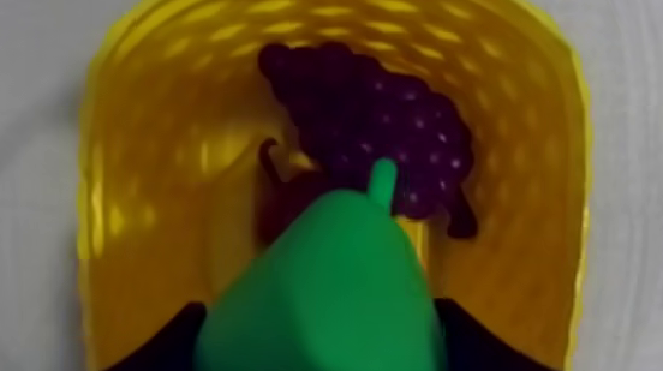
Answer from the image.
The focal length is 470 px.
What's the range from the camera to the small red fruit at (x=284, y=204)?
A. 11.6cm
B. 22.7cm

B

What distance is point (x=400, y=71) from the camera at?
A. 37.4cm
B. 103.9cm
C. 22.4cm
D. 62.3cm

C

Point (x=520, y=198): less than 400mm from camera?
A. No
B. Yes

B

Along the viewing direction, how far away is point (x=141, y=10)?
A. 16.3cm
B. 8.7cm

A

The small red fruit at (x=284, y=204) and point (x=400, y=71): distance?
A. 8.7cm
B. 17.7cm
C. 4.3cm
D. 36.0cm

A

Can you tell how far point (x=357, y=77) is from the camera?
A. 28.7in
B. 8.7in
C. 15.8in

B

